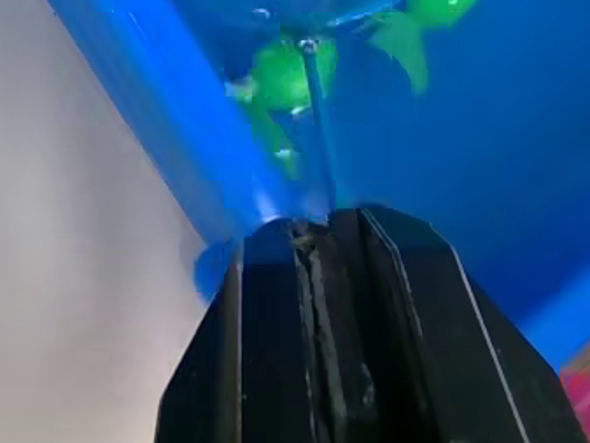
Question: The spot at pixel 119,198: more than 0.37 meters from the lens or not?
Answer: No

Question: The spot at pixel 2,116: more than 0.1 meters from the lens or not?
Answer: Yes

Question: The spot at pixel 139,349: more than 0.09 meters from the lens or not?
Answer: Yes

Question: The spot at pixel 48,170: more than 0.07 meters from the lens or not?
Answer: Yes

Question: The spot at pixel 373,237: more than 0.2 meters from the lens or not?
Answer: No

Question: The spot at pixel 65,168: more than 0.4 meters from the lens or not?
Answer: No

